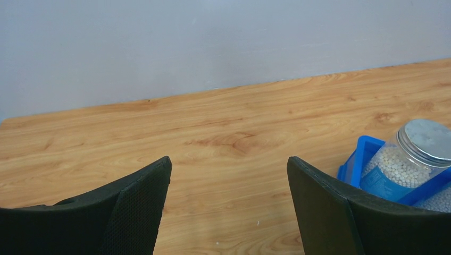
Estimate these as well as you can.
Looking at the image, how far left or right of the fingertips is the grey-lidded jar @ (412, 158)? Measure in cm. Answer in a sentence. Taken left-right from the claw, the grey-lidded jar @ (412, 158) is located 19.4 centimeters to the right.
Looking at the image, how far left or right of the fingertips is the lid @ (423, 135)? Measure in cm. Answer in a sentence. Taken left-right from the claw, the lid @ (423, 135) is located 20.7 centimeters to the right.
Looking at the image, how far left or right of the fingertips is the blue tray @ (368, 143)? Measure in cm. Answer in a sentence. Taken left-right from the claw, the blue tray @ (368, 143) is located 19.7 centimeters to the right.
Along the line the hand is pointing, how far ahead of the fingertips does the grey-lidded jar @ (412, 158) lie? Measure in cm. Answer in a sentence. In the gripper's forward direction, the gap from the tips to the grey-lidded jar @ (412, 158) measures 5.4 centimeters.
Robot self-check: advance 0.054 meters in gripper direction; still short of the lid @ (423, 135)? yes
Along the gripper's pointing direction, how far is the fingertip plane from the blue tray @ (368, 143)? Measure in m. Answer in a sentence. The gripper's remaining advance to be level with the blue tray @ (368, 143) is 0.115 meters.
